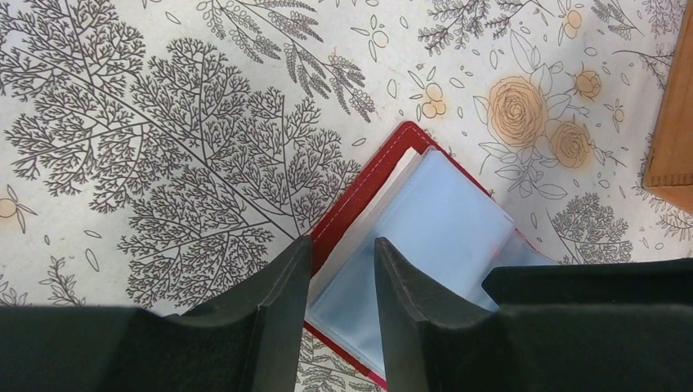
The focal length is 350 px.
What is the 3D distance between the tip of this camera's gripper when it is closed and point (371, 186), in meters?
0.031

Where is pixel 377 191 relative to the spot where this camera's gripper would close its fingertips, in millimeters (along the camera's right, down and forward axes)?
(16, -23, 14)

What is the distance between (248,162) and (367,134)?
56 millimetres

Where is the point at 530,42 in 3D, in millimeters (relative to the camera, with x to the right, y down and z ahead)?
(101, -87, 193)

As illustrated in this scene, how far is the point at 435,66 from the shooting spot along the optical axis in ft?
0.576

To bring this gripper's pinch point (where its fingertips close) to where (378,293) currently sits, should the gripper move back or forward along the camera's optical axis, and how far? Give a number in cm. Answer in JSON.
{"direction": "back", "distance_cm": 1.9}

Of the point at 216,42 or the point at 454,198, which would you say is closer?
the point at 216,42

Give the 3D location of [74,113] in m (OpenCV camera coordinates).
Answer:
(-0.103, -0.032, 0.130)

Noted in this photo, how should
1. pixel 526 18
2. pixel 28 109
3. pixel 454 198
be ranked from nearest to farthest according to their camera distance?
pixel 28 109, pixel 454 198, pixel 526 18

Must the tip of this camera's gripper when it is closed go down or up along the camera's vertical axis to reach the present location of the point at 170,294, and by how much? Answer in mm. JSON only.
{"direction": "down", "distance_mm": 19}

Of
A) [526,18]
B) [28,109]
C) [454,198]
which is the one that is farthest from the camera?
[526,18]

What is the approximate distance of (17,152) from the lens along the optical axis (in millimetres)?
125

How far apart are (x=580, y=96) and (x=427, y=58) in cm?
10.1

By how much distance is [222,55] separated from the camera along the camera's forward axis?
14.6 centimetres

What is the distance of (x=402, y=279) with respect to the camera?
0.096 m

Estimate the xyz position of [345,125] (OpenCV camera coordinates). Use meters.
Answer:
(-0.001, -0.034, 0.161)

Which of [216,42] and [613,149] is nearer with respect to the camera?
[216,42]

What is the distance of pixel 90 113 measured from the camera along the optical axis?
132 mm

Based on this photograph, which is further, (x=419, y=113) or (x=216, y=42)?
(x=419, y=113)

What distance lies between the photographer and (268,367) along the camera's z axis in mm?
73

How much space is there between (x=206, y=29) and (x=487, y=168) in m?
0.147

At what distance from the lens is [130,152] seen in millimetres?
135

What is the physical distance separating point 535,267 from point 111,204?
174 mm

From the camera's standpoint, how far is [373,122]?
0.542 feet

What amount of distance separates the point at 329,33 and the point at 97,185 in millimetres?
115

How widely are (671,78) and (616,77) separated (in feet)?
0.148

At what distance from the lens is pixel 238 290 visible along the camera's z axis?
88mm
